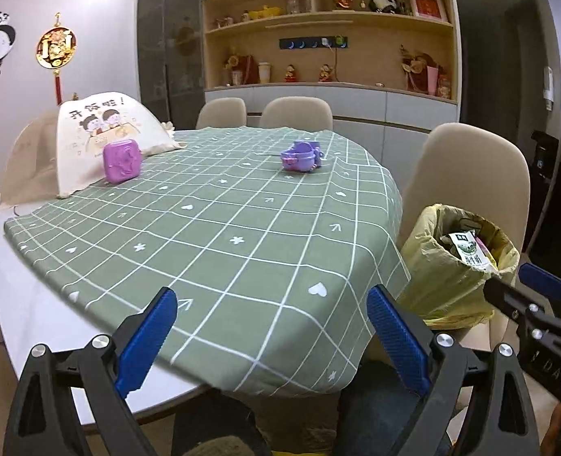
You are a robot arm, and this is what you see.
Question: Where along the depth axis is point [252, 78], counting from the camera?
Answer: Around 163.4cm.

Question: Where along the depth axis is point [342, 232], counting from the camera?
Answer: Around 26.9cm.

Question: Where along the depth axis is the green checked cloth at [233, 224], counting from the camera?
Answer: Around 28.5cm.

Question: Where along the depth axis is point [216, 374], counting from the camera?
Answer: Around 12.9cm.

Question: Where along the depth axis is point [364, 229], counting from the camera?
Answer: Around 27.7cm.

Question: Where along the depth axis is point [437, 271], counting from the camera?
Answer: Around 32.7cm.

